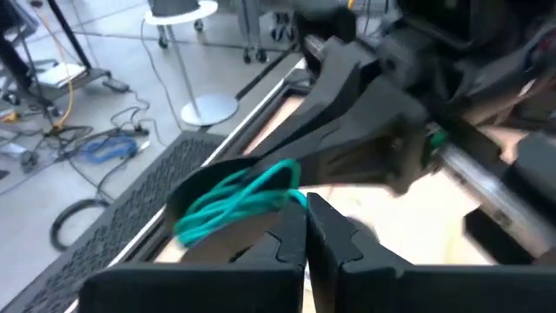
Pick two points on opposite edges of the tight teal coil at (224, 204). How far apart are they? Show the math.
Real size ≈ 5.5 cm
Edge pixels: (181, 219), (299, 180)
Size in the image = sqrt((299 - 181)^2 + (219 - 180)^2) = 124 px
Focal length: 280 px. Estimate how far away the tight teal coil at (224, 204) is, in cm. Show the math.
Depth = focal length * real size / size in the image = 280 * 5.5 / 124 = 12.4 cm
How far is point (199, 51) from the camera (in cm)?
285.3
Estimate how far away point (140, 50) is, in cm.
303.6
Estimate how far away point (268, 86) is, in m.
2.16
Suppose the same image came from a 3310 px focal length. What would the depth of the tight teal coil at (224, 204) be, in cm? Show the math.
Depth = focal length * real size / size in the image = 3310 * 5.5 / 124 = 146.8 cm
